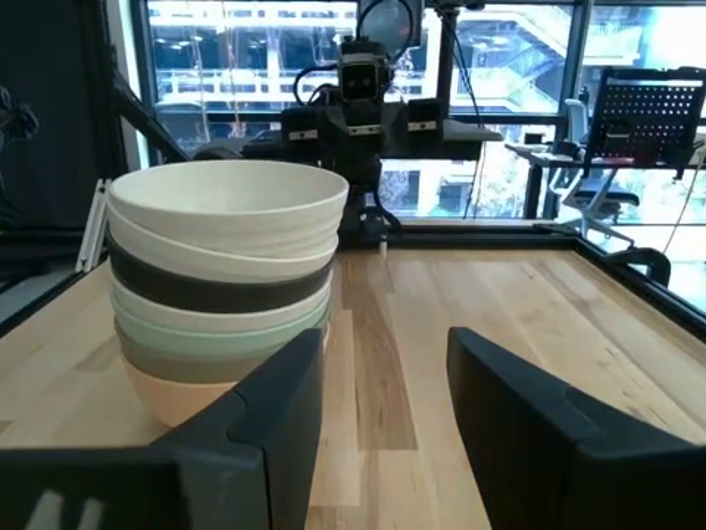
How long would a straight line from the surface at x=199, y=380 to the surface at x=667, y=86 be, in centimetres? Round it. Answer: Estimated: 259 centimetres.
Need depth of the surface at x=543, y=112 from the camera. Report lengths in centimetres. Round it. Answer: Maybe 360 centimetres.
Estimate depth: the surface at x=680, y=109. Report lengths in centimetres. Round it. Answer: Around 223 centimetres.
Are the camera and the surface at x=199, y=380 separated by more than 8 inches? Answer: yes
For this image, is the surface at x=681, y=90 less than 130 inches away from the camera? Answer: yes
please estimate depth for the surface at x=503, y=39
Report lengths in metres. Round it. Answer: Roughly 3.47 metres.
